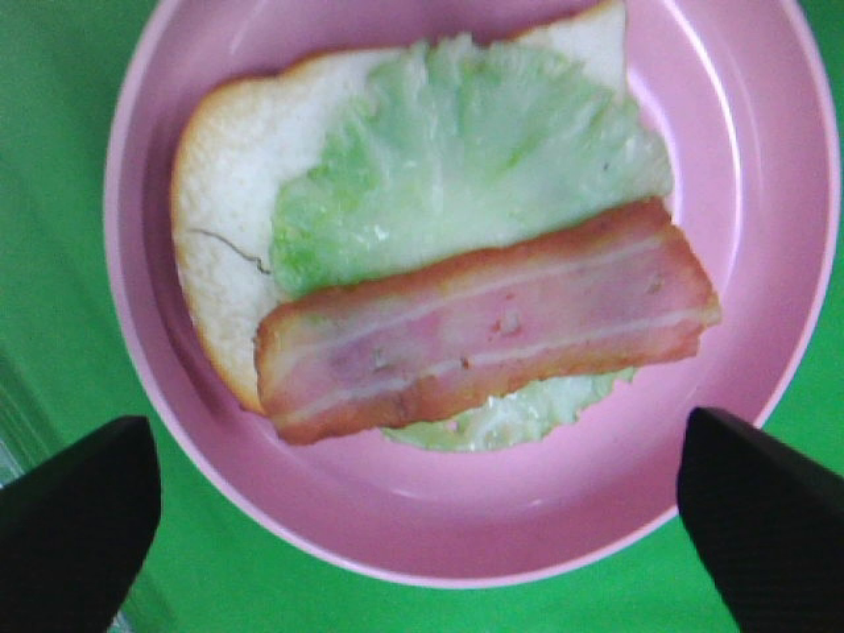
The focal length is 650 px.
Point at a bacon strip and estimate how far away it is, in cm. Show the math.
Pixel: (611, 293)
Endpoints: (258, 392), (701, 268)
Apparent size = sqrt((701 - 258)^2 + (392 - 268)^2) = 460 px
True size: about 13.6 cm
Distance from the camera = focal length * true size / apparent size = 650 * 13.6 / 460 = 19.2 cm
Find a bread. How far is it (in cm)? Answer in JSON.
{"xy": [253, 135], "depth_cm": 17.5}
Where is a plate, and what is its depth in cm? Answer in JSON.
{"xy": [725, 75], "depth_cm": 20.0}
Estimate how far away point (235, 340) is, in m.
0.187
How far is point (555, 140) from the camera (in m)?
0.184
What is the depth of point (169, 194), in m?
0.177
